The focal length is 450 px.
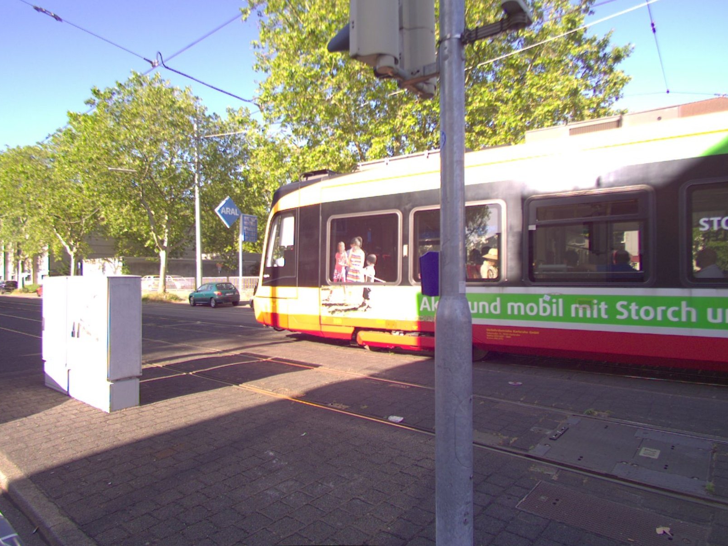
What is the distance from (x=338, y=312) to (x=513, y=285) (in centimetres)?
312

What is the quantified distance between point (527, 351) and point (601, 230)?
3.23 m

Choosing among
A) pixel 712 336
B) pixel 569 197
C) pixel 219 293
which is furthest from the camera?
pixel 219 293

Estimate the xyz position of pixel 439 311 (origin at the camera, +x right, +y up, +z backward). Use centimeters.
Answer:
(119, -59, -732)

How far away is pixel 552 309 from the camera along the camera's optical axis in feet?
21.3

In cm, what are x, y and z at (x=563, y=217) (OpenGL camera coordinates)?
(273, 75, -646)

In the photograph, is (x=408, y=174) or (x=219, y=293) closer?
(x=408, y=174)

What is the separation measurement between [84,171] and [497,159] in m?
28.4

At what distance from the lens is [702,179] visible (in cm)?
569

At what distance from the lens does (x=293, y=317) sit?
9120 millimetres

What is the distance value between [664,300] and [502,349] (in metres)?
2.12

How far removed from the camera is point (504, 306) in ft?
22.4

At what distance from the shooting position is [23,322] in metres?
14.8

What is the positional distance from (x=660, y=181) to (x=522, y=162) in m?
2.09

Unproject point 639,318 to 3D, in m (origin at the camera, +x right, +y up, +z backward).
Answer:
(3.45, -0.56, -5.96)

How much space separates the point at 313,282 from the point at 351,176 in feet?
6.84

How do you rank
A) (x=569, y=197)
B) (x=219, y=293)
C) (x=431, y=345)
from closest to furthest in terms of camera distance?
(x=569, y=197)
(x=431, y=345)
(x=219, y=293)

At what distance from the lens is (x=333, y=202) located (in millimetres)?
8521

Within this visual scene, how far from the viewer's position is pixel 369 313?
7925mm

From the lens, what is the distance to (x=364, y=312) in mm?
8103

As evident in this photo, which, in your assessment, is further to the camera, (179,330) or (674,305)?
(179,330)

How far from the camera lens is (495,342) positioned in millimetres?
6961

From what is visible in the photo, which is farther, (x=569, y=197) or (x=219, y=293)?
(x=219, y=293)
